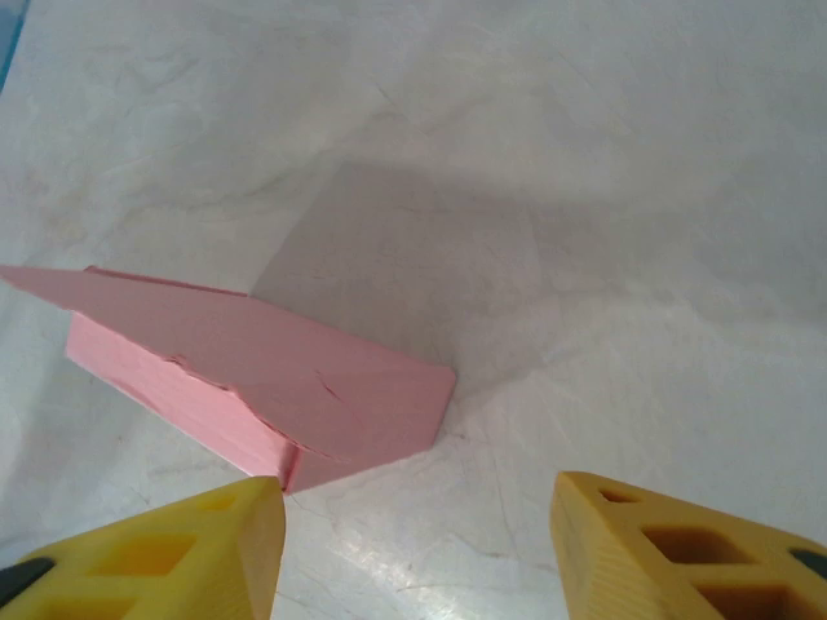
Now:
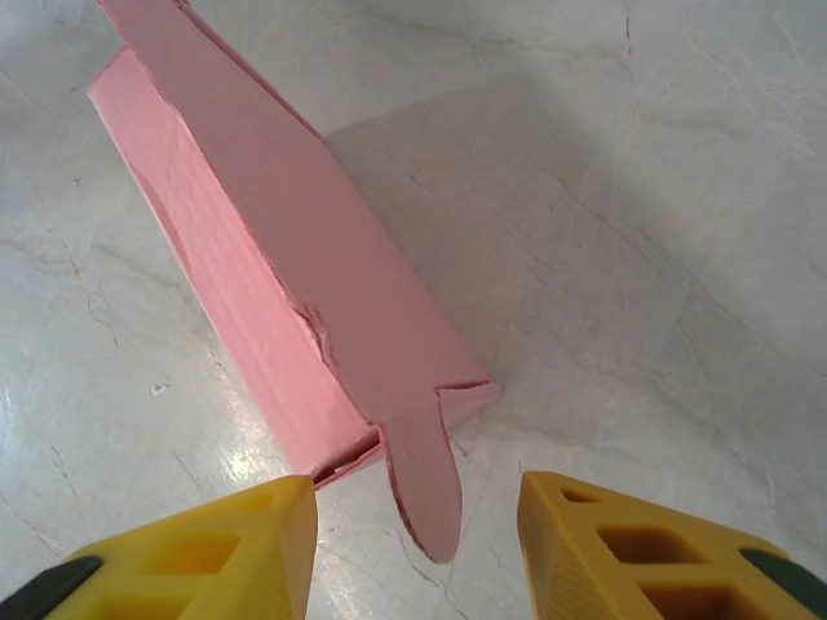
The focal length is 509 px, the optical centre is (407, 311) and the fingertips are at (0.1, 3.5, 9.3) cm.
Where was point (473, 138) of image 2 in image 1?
[337, 224]
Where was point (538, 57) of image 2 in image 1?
[344, 148]
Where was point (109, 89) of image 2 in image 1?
[75, 344]
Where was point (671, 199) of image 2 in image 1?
[477, 166]
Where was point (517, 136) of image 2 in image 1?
[361, 202]
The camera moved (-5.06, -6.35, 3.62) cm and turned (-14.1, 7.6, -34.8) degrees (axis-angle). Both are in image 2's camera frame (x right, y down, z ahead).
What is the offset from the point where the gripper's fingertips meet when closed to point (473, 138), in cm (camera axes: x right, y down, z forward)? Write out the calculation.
Same point in image 1: (337, 224)
Lens distortion: small
With the camera's turn undone = (337, 224) rotated by (14.1, -7.6, 34.8) degrees = (371, 42)
Disparity in x = 371 - 473 = -102 px
Pixels from centre = 371 - 407 = -36 px
Depth = (focal length · move right - pixels from centre · move ahead) / disparity = (509 · (-5.06) - (-36) · 3.62) / (-102) = (-2575.54 - (-130.32)) / (-102) = -2445.22 / (-102) = 24.0 cm
Right of the camera = (x - centre x) · depth / focal length = (473 - 407) · 24.0 / 509 = 3.1 cm
Down from the camera = (y - centre y) · depth / focal length = (138 - 311) · 24.0 / 509 = -8.2 cm
Offset = (right, down, depth) - fingertips = (3.1, -8.2, 24.0) - (0.1, 3.5, 9.3) = (3.0, -11.7, 14.7) cm
Between the fingers? no
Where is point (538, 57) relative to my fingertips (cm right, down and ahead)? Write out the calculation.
Same point in image 1: (344, 148)
Lens distortion: small
With the camera's turn undone = (344, 148) rotated by (14.1, -7.6, 34.8) degrees = (427, -30)
Disparity in x = 427 - 538 = -111 px
Pixels from centre = 427 - 407 = 20 px
Depth = (focal length · move right - pixels from centre · move ahead) / disparity = (509 · (-5.06) - 20 · 3.62) / (-111) = (-2575.54 - 72.4) / (-111) = -2647.94 / (-111) = 23.9 cm
Right of the camera ≈ 6.2 cm
Down from the camera ≈ -12.1 cm
Offset = (right, down, depth) - fingertips = (6.2, -12.1, 23.9) - (0.1, 3.5, 9.3) = (6.1, -15.6, 14.6) cm
Between the fingers? no
